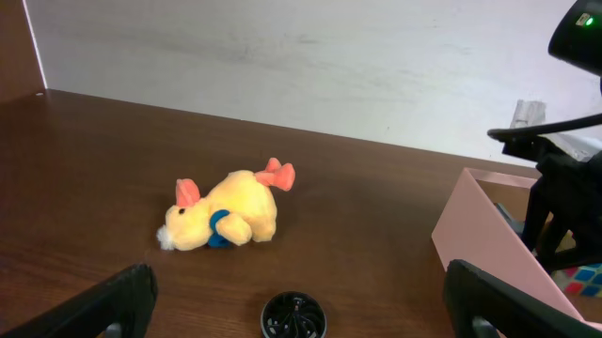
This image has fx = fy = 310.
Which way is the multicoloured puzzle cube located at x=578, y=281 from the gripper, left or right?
Right
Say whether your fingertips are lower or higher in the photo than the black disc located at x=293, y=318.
Higher
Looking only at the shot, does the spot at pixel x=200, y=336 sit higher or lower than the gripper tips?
Lower
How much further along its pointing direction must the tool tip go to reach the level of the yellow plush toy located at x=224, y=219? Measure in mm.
170 mm
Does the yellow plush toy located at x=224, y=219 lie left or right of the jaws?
Left
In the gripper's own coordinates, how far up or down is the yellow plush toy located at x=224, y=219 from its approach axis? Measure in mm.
Down by 99 mm
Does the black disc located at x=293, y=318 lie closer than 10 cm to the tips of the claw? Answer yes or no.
No
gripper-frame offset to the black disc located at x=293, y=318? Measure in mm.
Left by 6 mm; down by 131 mm; forward by 87 mm
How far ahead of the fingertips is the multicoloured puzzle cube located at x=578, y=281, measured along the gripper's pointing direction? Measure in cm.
16.8 cm
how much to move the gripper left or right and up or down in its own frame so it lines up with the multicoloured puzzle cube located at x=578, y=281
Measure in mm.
Right by 294 mm; down by 177 mm
